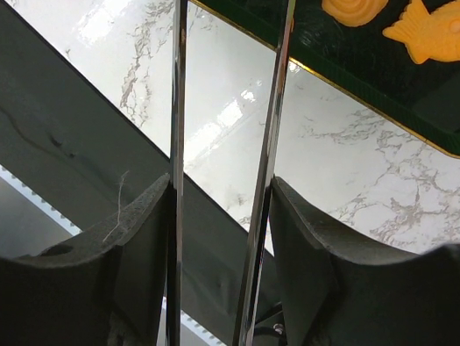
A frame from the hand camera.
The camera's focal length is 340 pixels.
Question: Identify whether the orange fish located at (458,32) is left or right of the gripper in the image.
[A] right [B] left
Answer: A

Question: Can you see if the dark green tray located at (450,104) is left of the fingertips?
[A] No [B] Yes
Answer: A

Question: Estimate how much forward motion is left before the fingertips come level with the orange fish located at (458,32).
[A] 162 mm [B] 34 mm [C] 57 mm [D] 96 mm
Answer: D

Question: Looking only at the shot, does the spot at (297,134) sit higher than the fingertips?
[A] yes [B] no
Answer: A

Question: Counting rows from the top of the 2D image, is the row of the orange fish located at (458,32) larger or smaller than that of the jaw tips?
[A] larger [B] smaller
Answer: B

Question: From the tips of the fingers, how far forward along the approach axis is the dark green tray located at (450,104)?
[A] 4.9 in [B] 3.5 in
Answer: B

